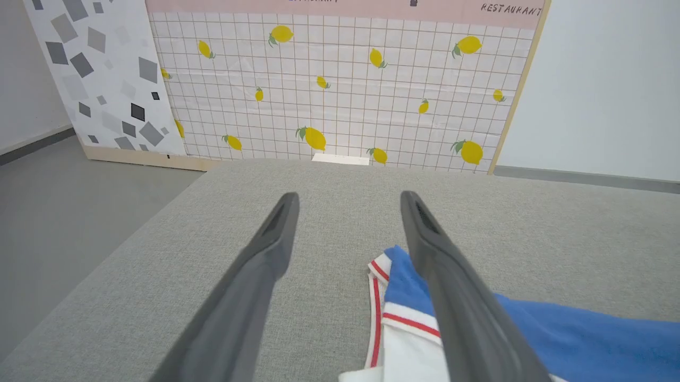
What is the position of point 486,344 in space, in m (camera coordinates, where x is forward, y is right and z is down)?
(0.054, 0.032, 0.035)

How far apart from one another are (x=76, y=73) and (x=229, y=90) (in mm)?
578

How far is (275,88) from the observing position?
34.18 inches

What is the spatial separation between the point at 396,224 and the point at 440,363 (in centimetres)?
16.1

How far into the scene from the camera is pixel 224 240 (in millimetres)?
307

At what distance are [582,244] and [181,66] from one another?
109.9 centimetres

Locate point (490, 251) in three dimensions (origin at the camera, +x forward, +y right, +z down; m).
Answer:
(0.291, 0.170, 0.079)

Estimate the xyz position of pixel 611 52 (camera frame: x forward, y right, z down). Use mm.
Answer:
(773, 858, -406)

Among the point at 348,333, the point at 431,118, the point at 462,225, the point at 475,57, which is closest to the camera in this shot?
the point at 348,333

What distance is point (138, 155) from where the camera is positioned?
3.540 feet

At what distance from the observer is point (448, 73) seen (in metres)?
0.781

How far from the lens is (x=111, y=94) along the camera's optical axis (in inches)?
36.73

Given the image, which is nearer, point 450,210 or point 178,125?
point 450,210

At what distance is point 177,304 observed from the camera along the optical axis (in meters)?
0.240

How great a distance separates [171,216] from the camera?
0.353m

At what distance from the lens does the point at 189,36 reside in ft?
2.663

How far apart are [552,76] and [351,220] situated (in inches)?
36.31

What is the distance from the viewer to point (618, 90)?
829 mm

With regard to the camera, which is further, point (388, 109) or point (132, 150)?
point (132, 150)

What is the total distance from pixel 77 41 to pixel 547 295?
137.0 cm

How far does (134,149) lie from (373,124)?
39.00 inches

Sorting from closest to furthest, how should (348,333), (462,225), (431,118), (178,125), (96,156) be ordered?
1. (348,333)
2. (462,225)
3. (431,118)
4. (178,125)
5. (96,156)

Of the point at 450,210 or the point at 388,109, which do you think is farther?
the point at 388,109
